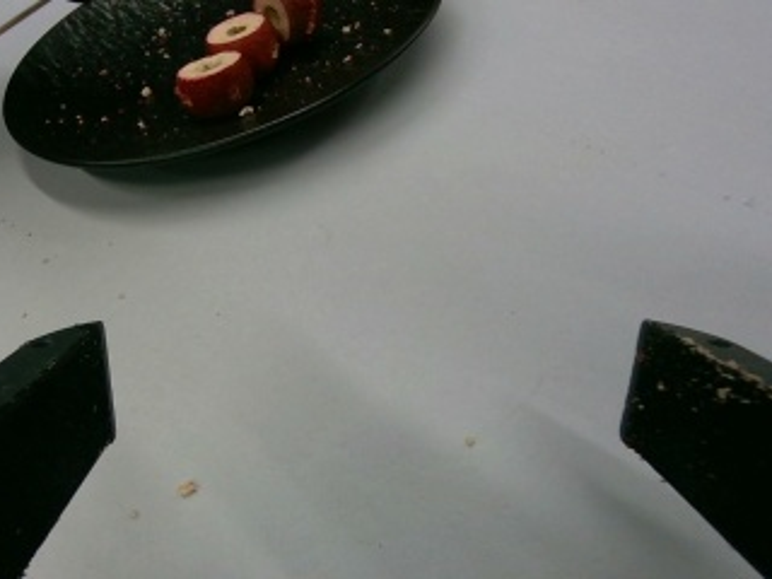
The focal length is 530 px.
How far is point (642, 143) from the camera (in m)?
0.164
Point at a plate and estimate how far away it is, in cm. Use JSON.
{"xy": [92, 114], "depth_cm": 22.9}
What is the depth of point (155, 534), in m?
0.124
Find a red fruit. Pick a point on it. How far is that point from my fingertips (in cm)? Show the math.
Where the fingertips would meet: pixel (359, 319), depth ≈ 11.2 cm
Red fruit: pixel (213, 90), depth ≈ 19.8 cm
Forward = object depth - fingertip depth = 19.8 - 11.2 = 8.6 cm
Right of the fingertips ≈ -4.8 cm
Down from the fingertips ≈ -8.2 cm
Straight-line distance = √(forward² + right² + down²) = √(8.6² + (-4.8)² + (-8.2)²) = 12.8 cm
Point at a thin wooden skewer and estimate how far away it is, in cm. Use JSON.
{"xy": [1, 30], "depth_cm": 35.9}
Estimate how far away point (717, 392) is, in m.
0.070
